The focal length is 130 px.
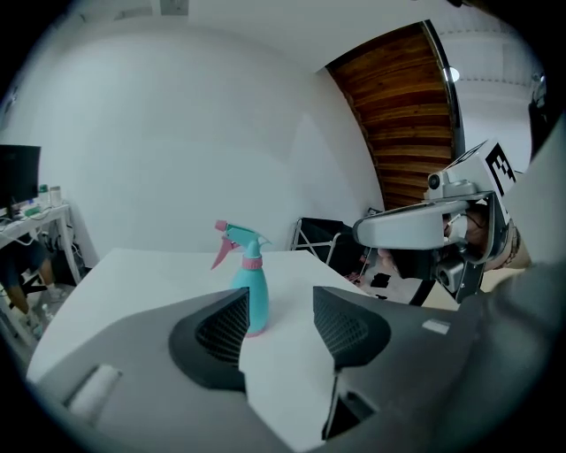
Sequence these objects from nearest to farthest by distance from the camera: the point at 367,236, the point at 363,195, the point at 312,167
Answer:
the point at 367,236 < the point at 312,167 < the point at 363,195

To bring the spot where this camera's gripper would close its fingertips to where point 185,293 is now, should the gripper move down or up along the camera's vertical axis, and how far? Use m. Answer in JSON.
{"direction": "down", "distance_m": 0.108}

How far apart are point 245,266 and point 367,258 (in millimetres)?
1708

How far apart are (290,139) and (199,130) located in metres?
0.78

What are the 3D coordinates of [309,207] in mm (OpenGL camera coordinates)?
(300, 185, -1463)

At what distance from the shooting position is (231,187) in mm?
1017

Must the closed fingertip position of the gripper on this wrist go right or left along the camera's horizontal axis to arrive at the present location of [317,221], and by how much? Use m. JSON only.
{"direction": "right", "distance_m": 0.373}

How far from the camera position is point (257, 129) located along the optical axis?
0.97 m

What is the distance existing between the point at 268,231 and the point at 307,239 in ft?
1.26

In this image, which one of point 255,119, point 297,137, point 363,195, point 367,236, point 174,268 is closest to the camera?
point 367,236

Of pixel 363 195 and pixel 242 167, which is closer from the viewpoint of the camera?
pixel 242 167

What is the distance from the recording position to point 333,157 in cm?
143.5

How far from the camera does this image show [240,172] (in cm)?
101.7

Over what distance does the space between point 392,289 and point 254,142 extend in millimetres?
2577

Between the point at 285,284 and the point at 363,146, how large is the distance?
7.187 ft

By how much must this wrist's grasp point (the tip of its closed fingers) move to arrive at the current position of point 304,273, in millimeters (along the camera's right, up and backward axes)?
(67, -120, -332)

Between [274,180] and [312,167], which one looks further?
[312,167]

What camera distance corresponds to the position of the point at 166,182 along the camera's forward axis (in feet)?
2.51

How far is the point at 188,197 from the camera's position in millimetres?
879

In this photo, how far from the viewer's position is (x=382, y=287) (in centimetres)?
159.1

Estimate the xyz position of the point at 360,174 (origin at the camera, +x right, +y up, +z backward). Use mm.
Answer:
(1155, 737, -1763)

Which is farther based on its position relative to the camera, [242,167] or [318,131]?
[318,131]

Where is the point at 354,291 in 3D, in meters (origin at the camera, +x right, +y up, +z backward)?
(0.230, -0.219, -0.375)

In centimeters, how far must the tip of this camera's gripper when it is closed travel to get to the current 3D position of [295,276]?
33.4

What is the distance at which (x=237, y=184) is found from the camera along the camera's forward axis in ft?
3.40

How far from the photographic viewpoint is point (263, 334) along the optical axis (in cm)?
20.0

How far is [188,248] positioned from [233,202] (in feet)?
1.80
